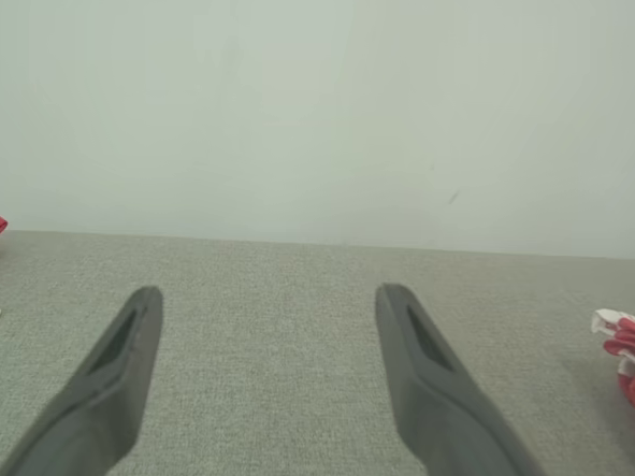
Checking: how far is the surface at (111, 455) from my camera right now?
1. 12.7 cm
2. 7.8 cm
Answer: 2.
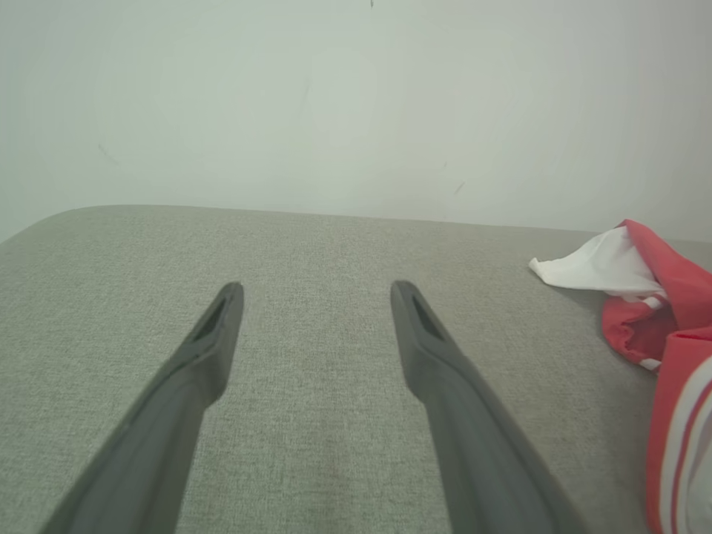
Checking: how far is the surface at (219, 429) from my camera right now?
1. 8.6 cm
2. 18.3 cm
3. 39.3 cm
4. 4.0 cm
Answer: 2.
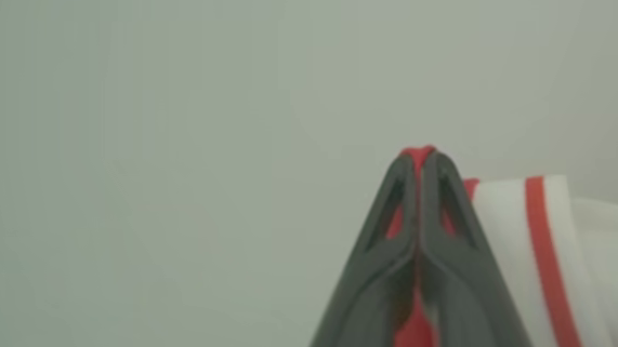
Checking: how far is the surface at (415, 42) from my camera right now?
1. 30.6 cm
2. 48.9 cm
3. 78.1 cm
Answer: 1.
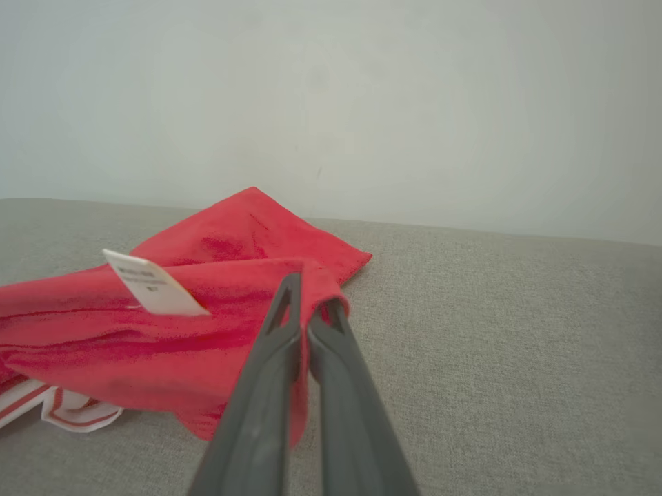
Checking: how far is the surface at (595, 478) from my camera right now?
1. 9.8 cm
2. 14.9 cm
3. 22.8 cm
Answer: 2.
